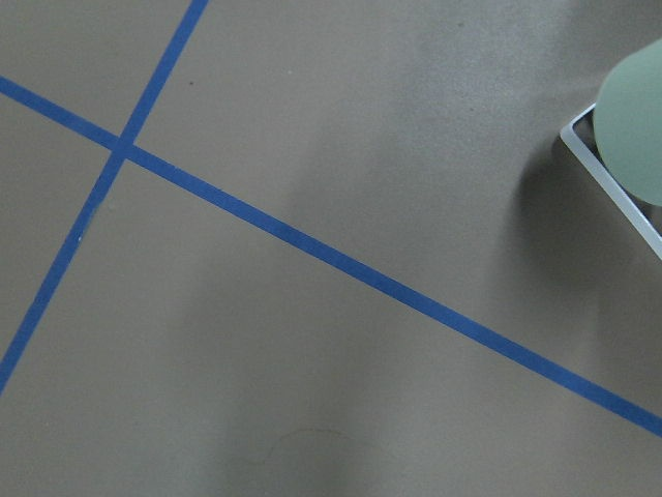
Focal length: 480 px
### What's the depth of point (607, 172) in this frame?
Seen from the camera, point (607, 172) lies at a depth of 27.3 cm.

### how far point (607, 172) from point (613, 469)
As the crow flies, point (607, 172) to point (613, 469) is 17.2 cm.

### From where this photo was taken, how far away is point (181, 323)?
In this image, the depth of point (181, 323) is roughly 29.5 cm.

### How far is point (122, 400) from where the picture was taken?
In this image, the depth of point (122, 400) is roughly 29.5 cm.

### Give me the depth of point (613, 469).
Point (613, 469) has a depth from the camera of 27.5 cm.

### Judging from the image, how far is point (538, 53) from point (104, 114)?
The straight-line distance between point (538, 53) and point (104, 114) is 27.3 cm.

